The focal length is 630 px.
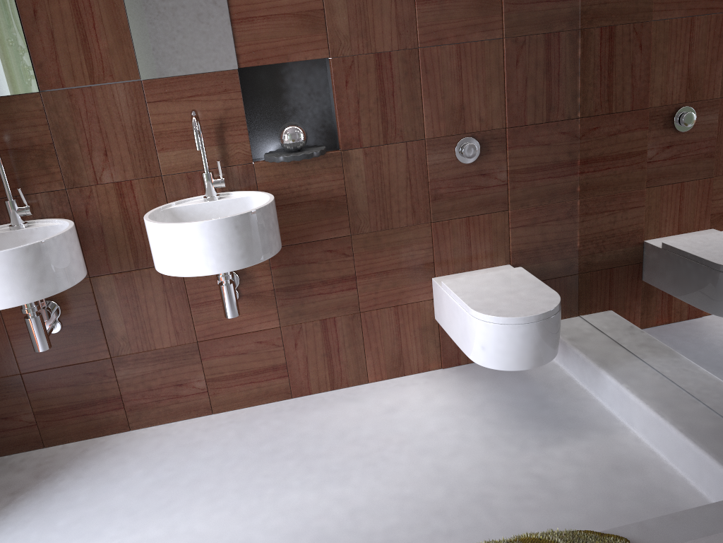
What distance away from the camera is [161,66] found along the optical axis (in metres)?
2.05

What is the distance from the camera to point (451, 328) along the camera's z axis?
2326 mm

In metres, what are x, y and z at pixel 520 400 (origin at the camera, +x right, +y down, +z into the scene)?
(0.59, 0.48, 2.33)

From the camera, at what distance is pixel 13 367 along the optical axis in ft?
7.41

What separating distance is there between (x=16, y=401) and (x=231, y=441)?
807mm

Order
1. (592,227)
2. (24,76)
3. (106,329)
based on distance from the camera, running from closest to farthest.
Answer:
(24,76), (106,329), (592,227)

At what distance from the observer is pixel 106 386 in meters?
2.35

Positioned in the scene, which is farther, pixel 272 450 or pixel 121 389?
pixel 121 389

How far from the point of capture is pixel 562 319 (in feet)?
8.70

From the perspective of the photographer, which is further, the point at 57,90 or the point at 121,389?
the point at 121,389

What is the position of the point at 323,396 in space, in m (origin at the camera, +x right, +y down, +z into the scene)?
(-0.15, 0.50, 2.52)

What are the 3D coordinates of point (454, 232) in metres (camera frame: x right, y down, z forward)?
(0.36, -0.15, 2.44)

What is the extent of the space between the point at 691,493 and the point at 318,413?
1268 mm

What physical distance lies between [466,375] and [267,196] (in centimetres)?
110

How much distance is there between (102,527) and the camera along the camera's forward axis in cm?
192

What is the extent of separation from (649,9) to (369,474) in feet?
5.52

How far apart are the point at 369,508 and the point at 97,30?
5.60 feet

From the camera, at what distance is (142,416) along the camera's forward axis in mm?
2414

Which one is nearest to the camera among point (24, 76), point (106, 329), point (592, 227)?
point (24, 76)

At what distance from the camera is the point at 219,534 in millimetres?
1836

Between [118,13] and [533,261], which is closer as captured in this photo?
[118,13]

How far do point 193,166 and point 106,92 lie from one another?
14.0 inches

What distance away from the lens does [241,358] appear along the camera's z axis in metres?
2.42
